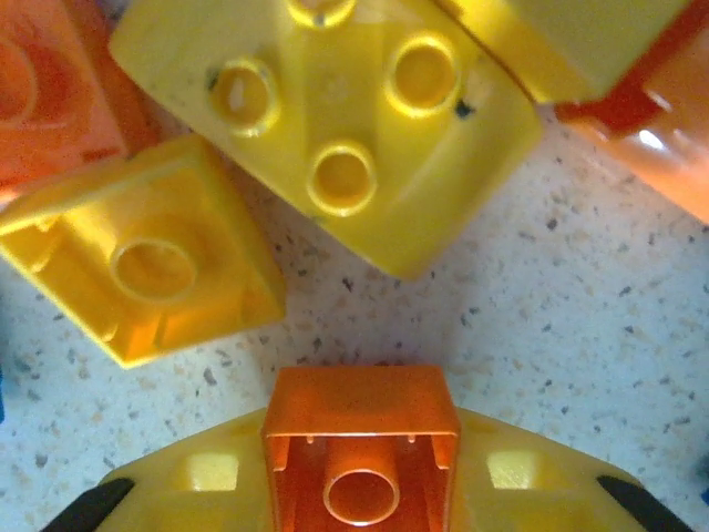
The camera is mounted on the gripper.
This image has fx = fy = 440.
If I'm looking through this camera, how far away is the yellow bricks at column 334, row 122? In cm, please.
I'd say 5.6 cm.

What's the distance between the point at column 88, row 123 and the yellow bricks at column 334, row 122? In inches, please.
It comes to 1.4 in.

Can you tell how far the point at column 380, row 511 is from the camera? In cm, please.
8.0 cm, roughly.

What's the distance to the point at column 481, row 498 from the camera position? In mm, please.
62 mm from the camera.

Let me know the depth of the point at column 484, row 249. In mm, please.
Roughly 84 mm.

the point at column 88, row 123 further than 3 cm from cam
Yes.

